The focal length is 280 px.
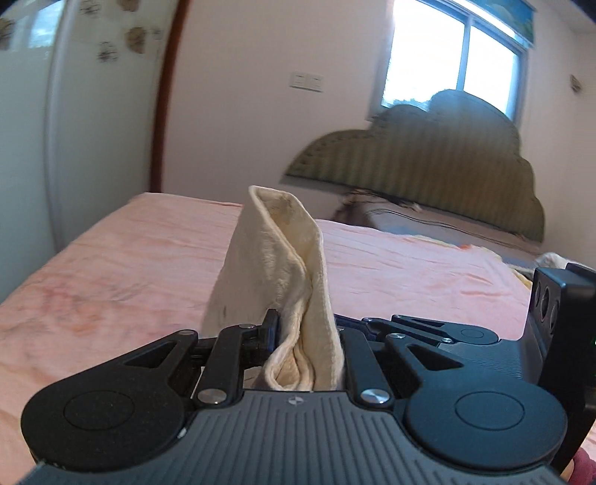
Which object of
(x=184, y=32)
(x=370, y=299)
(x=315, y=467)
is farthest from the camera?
(x=184, y=32)

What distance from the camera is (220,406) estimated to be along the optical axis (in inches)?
2.28

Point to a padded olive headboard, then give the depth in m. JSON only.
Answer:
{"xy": [428, 164], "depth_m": 1.411}

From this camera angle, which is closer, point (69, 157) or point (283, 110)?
point (69, 157)

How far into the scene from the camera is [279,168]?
1.474 metres

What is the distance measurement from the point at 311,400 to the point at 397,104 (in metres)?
1.584

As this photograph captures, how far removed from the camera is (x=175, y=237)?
0.556 m

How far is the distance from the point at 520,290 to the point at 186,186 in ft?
5.531

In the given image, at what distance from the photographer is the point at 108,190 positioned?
1033mm

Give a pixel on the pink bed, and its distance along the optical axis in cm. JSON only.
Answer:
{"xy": [112, 269], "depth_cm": 40.8}

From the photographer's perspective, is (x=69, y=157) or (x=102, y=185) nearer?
(x=69, y=157)

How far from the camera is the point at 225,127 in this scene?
4.521ft

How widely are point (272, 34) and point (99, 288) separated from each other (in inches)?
57.49

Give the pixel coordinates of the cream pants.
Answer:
(272, 261)

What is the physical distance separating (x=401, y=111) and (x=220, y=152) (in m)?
1.015

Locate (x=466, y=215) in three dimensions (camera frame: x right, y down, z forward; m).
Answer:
(1.102, -0.224, 1.548)

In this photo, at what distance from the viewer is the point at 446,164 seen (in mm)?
1408

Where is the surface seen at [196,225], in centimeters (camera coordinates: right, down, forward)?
(-23.0, -5.8, 62.4)

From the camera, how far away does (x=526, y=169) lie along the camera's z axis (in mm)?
1400

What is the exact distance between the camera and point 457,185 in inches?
57.53

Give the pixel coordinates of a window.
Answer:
(454,56)
